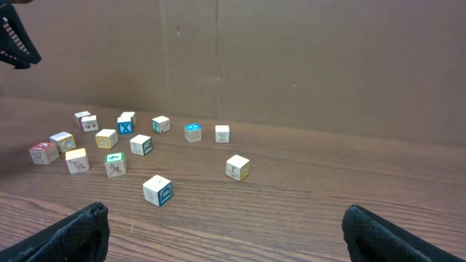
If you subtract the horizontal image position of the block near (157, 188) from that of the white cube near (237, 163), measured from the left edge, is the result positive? yes
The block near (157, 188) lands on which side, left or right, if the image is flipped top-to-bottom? left
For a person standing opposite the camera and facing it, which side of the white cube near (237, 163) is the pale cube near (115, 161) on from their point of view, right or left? right
